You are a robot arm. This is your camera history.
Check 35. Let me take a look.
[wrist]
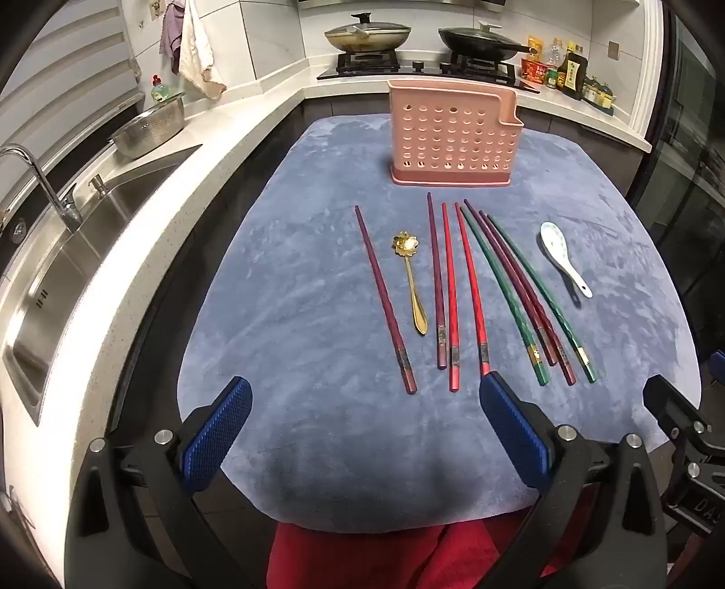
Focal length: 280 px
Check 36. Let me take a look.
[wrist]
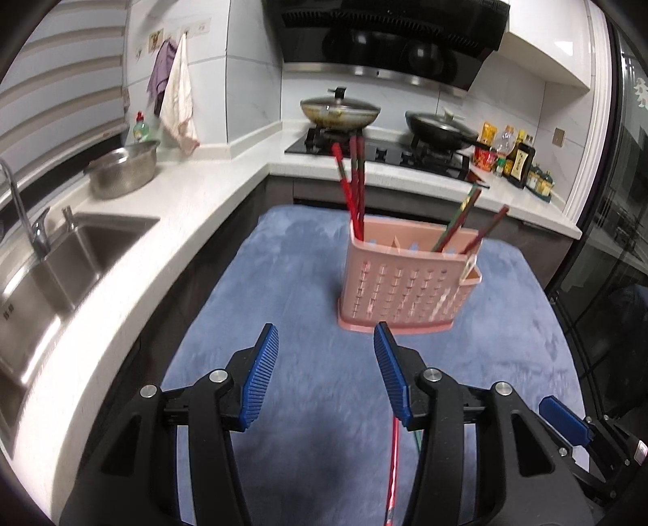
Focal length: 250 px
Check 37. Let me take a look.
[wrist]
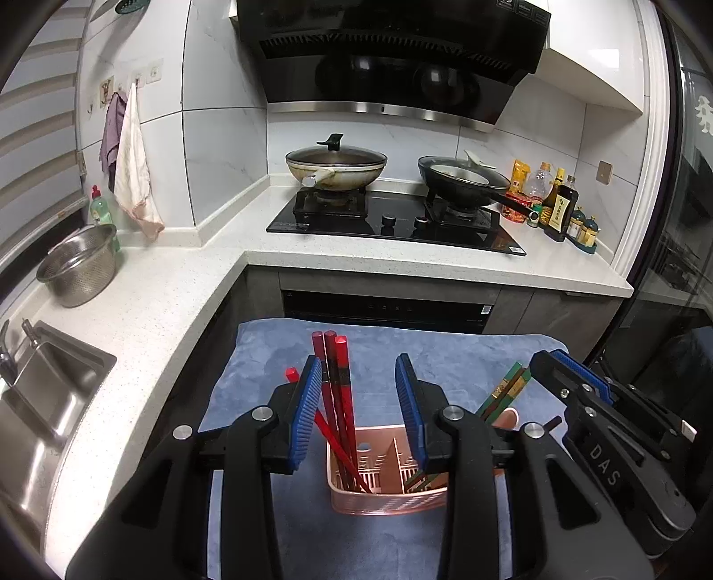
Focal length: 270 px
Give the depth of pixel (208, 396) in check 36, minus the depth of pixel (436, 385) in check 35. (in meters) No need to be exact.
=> -0.16m
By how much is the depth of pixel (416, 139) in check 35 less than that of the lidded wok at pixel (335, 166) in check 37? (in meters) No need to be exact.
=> 0.38m
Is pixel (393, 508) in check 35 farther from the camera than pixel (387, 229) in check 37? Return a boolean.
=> false
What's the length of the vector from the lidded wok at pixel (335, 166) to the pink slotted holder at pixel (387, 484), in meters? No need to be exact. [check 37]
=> ~0.72m
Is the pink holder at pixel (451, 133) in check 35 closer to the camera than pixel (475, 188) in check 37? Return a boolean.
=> true
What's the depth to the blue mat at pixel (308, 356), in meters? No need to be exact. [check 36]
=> ~0.31m
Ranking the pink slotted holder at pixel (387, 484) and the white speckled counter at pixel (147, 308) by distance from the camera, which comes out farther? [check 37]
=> the white speckled counter
